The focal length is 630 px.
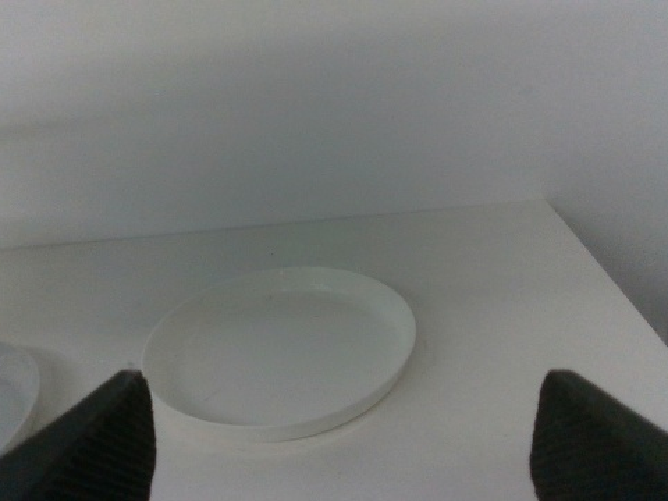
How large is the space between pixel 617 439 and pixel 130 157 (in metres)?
0.59

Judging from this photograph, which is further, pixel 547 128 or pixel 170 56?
pixel 547 128

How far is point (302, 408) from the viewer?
1.267 feet

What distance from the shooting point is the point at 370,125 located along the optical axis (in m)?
0.61

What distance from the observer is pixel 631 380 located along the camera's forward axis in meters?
0.39

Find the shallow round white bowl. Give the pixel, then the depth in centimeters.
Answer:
(281,345), 44.8 centimeters

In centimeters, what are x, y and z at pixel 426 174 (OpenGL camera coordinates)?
(9.2, 7.6, -63.3)

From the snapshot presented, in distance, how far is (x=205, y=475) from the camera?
34.4 cm

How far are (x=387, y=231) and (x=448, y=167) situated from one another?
90mm

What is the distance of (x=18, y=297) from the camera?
55.4cm

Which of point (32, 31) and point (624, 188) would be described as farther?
point (624, 188)

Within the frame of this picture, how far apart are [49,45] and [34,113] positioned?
0.07 metres

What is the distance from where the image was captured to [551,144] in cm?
62.3

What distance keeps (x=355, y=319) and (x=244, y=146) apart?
0.759 ft

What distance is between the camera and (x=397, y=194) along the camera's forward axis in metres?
0.64

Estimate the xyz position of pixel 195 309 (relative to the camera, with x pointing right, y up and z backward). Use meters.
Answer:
(-0.107, -0.046, -0.482)

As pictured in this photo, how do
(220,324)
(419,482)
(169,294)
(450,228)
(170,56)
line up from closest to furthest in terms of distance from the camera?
(419,482) < (220,324) < (169,294) < (170,56) < (450,228)

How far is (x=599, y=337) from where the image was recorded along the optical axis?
0.44 m
